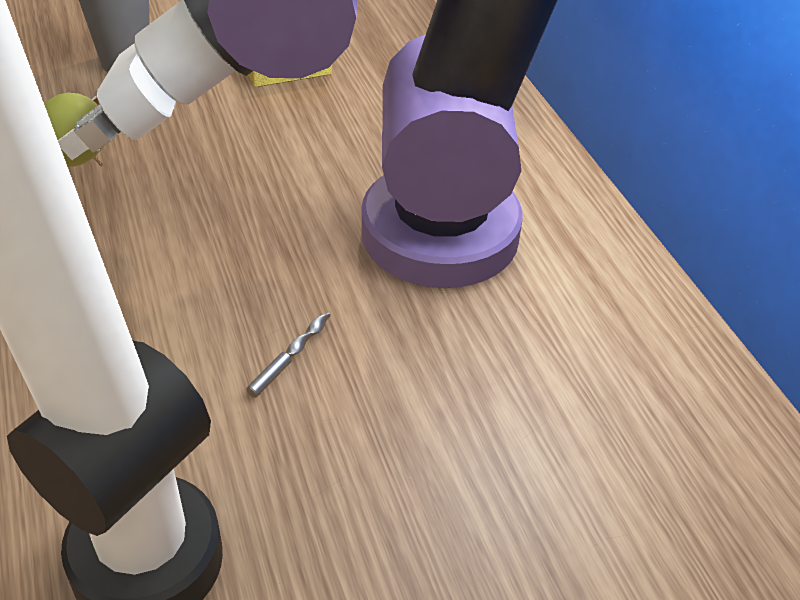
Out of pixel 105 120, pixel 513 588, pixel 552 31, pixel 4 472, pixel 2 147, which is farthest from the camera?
pixel 552 31

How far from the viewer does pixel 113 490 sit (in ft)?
1.645

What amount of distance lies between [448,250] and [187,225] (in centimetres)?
24.0

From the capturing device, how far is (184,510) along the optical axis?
62.2 cm

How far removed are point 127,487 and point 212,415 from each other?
0.698ft

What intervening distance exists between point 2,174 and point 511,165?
16.77 inches

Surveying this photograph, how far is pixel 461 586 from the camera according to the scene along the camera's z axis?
2.062 feet

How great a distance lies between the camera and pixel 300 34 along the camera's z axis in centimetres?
71.8

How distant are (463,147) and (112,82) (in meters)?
0.264

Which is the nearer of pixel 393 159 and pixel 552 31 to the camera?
pixel 393 159

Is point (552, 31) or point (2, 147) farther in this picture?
point (552, 31)

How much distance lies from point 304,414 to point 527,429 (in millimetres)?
165

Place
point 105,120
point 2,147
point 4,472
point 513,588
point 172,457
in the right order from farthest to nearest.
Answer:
point 105,120 > point 4,472 > point 513,588 > point 172,457 > point 2,147

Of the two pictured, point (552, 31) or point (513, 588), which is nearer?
point (513, 588)

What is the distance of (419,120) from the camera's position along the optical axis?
71.8cm

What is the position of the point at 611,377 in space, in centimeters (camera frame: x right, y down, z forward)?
(16.4, 6.0, 76.0)

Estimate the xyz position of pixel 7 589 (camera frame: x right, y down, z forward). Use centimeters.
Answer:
(-24.7, 18.3, 61.7)

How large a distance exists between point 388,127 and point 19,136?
1.258 feet

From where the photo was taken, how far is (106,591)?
1.904ft

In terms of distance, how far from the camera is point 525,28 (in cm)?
69.0

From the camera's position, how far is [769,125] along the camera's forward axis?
0.863 m

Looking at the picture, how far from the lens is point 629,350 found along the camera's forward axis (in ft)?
2.564

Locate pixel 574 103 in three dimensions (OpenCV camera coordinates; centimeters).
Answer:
(21.4, -24.1, 120.0)
